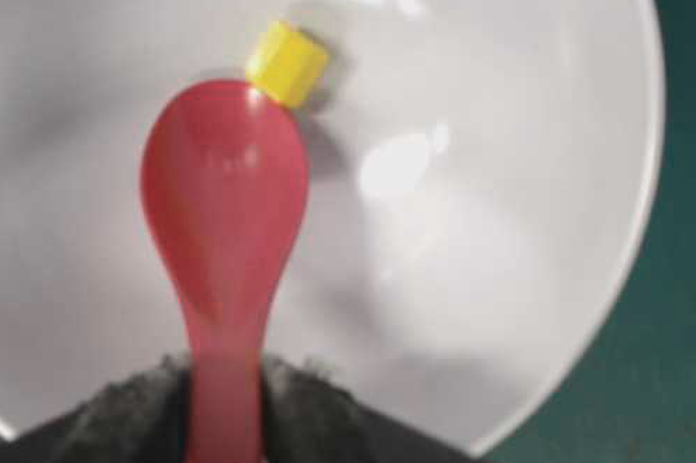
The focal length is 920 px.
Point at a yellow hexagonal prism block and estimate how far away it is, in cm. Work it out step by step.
Position in the image: (286, 61)
Edges: (256, 47), (317, 82)
Apparent size = sqrt((317 - 256)**2 + (82 - 47)**2) = 70 px
Actual size ~ 1.7 cm
Depth = focal length * actual size / apparent size = 920 * 1.7 / 70 = 22.3 cm
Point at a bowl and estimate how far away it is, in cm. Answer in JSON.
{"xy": [498, 269], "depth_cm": 19.7}
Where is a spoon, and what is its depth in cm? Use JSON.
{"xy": [220, 211], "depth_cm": 17.6}
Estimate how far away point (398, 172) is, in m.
0.219
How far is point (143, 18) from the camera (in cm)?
21.6
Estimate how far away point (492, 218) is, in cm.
20.1
